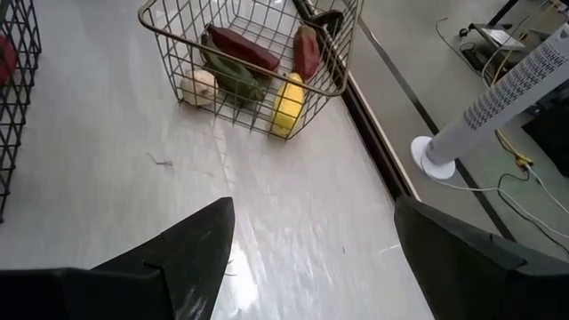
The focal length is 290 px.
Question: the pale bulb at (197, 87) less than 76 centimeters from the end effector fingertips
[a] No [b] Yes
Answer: b

